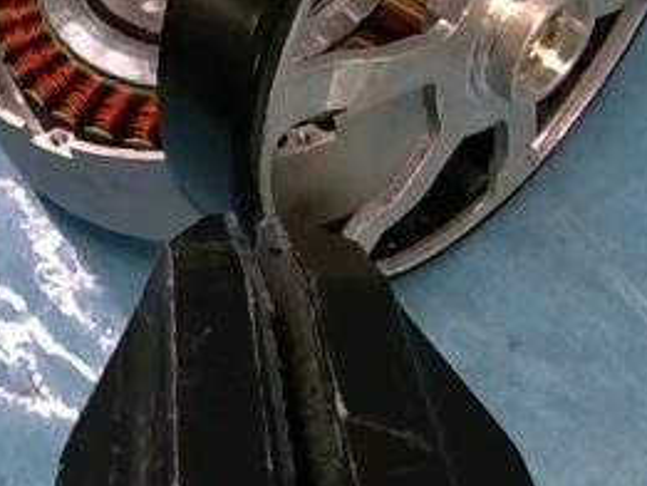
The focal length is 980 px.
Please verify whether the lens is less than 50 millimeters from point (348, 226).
nope
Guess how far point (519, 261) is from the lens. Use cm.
16 centimeters or so.
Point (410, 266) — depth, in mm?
Maybe 157 millimeters.
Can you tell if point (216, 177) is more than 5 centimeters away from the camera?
yep
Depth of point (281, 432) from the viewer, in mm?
69 millimeters, roughly.
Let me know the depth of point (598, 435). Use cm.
Around 15 centimeters.
